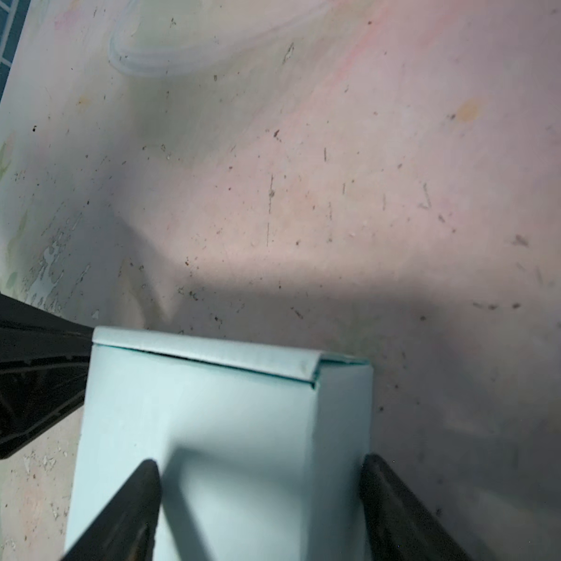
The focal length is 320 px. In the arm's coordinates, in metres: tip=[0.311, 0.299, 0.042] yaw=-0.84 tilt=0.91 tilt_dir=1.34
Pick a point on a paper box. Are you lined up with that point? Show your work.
Paper box: pixel (250, 419)
Spot straight below the gripper: (252, 474)
Gap right in the picture ≈ 0.012 m
Gap up in the picture ≈ 0.016 m
Picture right, in the arm's axes = (cos(yaw), sin(yaw)) = (cos(-0.84), sin(-0.84)) = (0.667, -0.745)
Picture up, in the arm's axes = (-sin(yaw), cos(yaw)) = (0.745, 0.667)
Move = gap right * picture right + gap up * picture up = 0.012 * (0.667, -0.745) + 0.016 * (0.745, 0.667) = (0.020, 0.002) m
Target = tip + move = (0.311, 0.299) + (0.020, 0.002) = (0.331, 0.301) m
Length of the move = sqrt(0.020^2 + 0.002^2) = 0.02010 m
Lined up (within 0.02 m)? 0.02010 >= 0.02, so no
